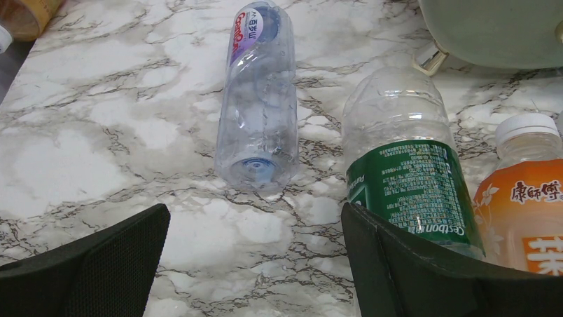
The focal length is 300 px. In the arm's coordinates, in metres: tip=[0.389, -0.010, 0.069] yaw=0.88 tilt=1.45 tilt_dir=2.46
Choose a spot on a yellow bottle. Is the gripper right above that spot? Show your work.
Yellow bottle: at (518, 198)
Where the gripper would land: (265, 249)
Error right in the picture ~ 0.129 m
Error up in the picture ~ 0.002 m
Picture right, in the arm's axes = (cos(yaw), sin(yaw)) = (cos(0.88), sin(0.88)) = (0.637, 0.771)
Picture up, in the arm's axes = (-sin(yaw), cos(yaw)) = (-0.771, 0.637)
Move = error right * picture right + error up * picture up = 0.129 * (0.637, 0.771) + 0.002 * (-0.771, 0.637) = (0.081, 0.101) m
Target = tip + move = (0.389, -0.010) + (0.081, 0.101) = (0.470, 0.091) m
Distance to move = sqrt(0.081**2 + 0.101**2) = 0.129 m
Lined up (within 0.02 m)? 0.129 >= 0.02, so no
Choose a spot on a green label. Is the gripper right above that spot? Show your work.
Green label: at (407, 184)
Where the gripper would land: (265, 249)
Error right in the picture ~ 0.074 m
Error up in the picture ~ 0.008 m
Picture right, in the arm's axes = (cos(yaw), sin(yaw)) = (cos(0.88), sin(0.88)) = (0.637, 0.771)
Picture up, in the arm's axes = (-sin(yaw), cos(yaw)) = (-0.771, 0.637)
Move = error right * picture right + error up * picture up = 0.074 * (0.637, 0.771) + 0.008 * (-0.771, 0.637) = (0.041, 0.062) m
Target = tip + move = (0.389, -0.010) + (0.041, 0.062) = (0.430, 0.052) m
Distance to move = sqrt(0.041**2 + 0.062**2) = 0.074 m
Lined up (within 0.02 m)? 0.074 >= 0.02, so no
